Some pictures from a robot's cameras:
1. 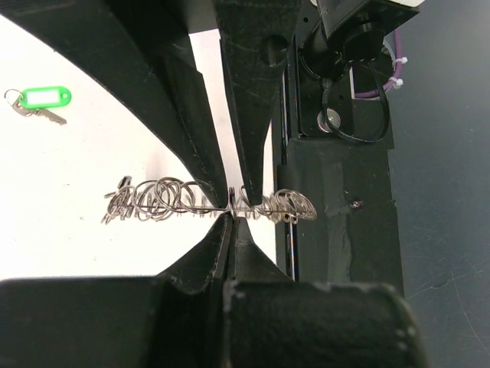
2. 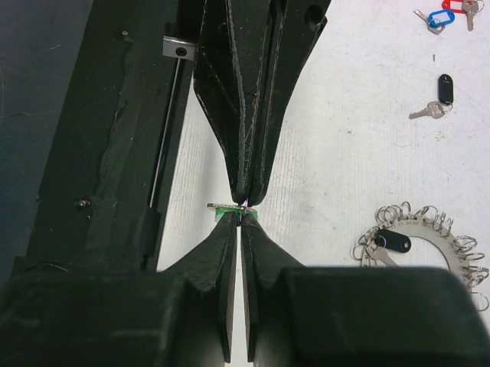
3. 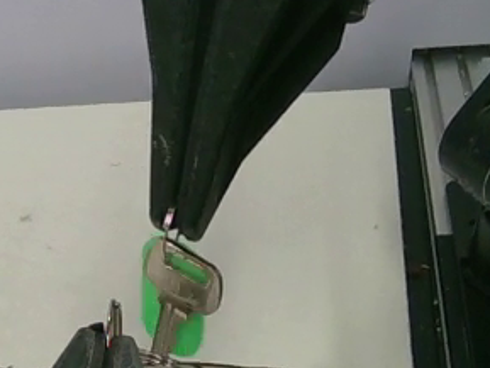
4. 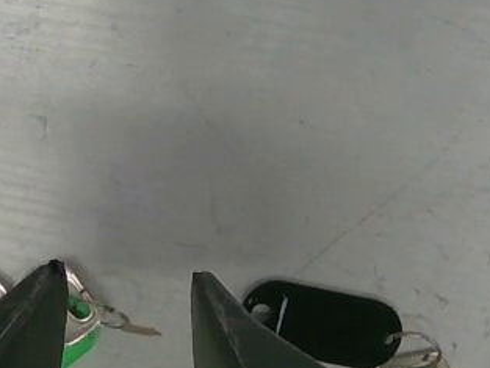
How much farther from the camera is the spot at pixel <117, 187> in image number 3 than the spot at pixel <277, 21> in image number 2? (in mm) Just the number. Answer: 483
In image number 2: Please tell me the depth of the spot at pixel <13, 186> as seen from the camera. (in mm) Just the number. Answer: 361
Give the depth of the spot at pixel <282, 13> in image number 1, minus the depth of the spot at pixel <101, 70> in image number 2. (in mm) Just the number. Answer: -337
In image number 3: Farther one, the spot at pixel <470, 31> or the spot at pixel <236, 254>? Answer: spot at pixel <470, 31>
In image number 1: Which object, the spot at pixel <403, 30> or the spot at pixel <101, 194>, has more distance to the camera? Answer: spot at pixel <403, 30>
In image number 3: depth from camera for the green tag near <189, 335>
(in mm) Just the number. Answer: 190
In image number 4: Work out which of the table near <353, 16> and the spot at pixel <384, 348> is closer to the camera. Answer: table near <353, 16>
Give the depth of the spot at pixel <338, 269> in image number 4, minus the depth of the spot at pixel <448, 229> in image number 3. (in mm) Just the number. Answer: -343
